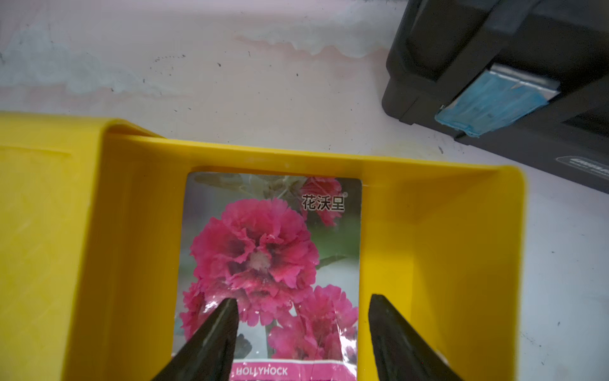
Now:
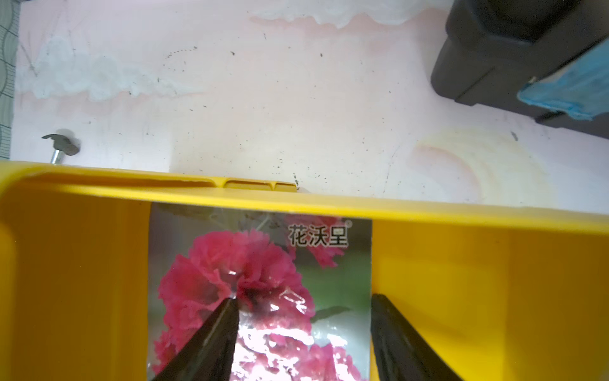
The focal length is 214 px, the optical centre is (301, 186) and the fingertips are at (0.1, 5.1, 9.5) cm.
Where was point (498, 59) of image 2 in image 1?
[419, 91]
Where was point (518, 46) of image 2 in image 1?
[428, 83]
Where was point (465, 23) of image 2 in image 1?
[396, 64]
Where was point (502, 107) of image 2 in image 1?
[431, 127]
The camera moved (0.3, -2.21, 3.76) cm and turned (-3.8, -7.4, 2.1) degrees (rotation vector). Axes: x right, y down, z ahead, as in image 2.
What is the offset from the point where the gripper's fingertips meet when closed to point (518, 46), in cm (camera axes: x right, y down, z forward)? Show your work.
Match in image 1: (428, 83)
Lens distortion: small
With the camera's turn undone = (428, 83) rotated by (3.8, 7.4, -2.1) degrees = (470, 48)
Shift in x = 470 − 518 = -48 px
Pixels from centre = 470 − 301 = 169 px
Depth = (focal length × move right − pixels from centre × move ahead) / shift = (214 × 0.3 − 169 × 3.76) / (-48) = (64.2 − 635.44) / (-48) = -571.24 / (-48) = 11.9 cm
Right of the camera ≈ 12.1 cm
Down from the camera ≈ -7.3 cm
Offset = (right, down, depth) − fingertips = (12.1, -7.3, 11.9) − (0.1, 5.1, 9.5) = (12.0, -12.4, 2.4) cm
Is that point where the fingertips would close? no
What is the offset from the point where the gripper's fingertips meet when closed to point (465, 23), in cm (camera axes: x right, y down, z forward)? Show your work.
Match in image 1: (396, 64)
Lens distortion: small
With the camera's turn undone = (396, 64) rotated by (3.8, 7.4, -2.1) degrees = (431, 30)
Shift in x = 431 − 465 = -34 px
Pixels from centre = 431 − 301 = 130 px
Depth = (focal length × move right − pixels from centre × move ahead) / shift = (214 × 0.3 − 130 × 3.76) / (-34) = (64.2 − 488.8) / (-34) = -424.6 / (-34) = 12.5 cm
Right of the camera ≈ 9.7 cm
Down from the camera ≈ -8.9 cm
Offset = (right, down, depth) − fingertips = (9.7, -8.9, 12.5) − (0.1, 5.1, 9.5) = (9.6, -14.0, 3.0) cm
Is that point where the fingertips would close? no
